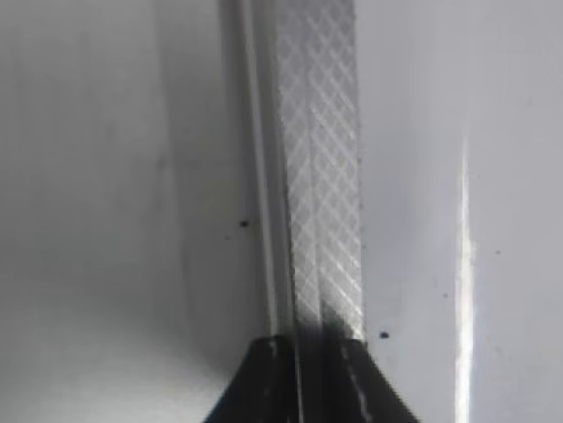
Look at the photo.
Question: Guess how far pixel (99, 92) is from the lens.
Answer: I'd say 104 millimeters.

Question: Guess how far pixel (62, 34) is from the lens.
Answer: I'd say 101 millimeters.

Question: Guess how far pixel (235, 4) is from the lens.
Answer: I'd say 107 millimeters.

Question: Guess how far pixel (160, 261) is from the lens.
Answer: I'd say 113 millimeters.

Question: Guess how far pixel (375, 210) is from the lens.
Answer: I'd say 121 millimeters.

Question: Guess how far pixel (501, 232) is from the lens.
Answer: I'd say 130 millimeters.

